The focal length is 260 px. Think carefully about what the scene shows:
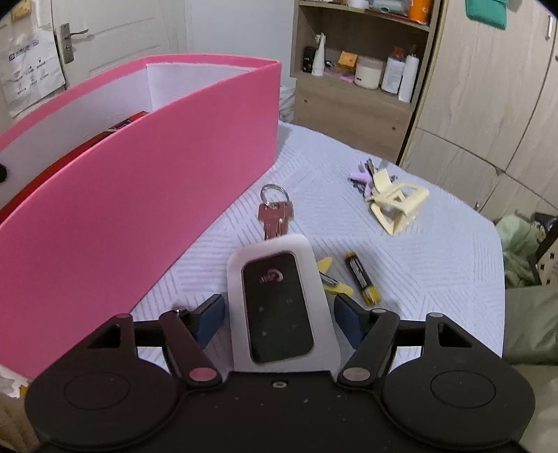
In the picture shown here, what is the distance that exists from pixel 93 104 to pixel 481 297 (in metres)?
0.445

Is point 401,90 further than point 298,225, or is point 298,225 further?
point 401,90

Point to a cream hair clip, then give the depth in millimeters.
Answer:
(397, 204), 197 millimeters

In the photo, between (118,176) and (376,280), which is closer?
(118,176)

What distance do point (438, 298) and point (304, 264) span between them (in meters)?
0.123

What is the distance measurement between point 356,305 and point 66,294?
140 mm

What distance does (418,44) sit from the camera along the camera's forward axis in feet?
2.309

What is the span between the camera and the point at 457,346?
6.6 cm

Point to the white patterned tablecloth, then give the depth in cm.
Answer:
(435, 271), 19.1 cm

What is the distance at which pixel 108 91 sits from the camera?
0.221 m

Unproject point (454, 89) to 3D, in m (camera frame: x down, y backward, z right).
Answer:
(-0.464, -0.563, 0.540)

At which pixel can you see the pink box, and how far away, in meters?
(146, 181), 0.121 meters

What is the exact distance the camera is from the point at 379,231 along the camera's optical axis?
21.5cm

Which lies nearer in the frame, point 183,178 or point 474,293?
point 183,178

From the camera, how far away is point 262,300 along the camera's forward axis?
0.421 ft

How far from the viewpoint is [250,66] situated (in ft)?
0.652

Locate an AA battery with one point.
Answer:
(362, 276)

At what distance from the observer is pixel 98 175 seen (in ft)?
0.300

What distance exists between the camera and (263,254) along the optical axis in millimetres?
146

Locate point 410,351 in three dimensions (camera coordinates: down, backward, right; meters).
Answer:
(0.069, -0.136, 0.081)

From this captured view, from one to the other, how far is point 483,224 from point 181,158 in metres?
0.315
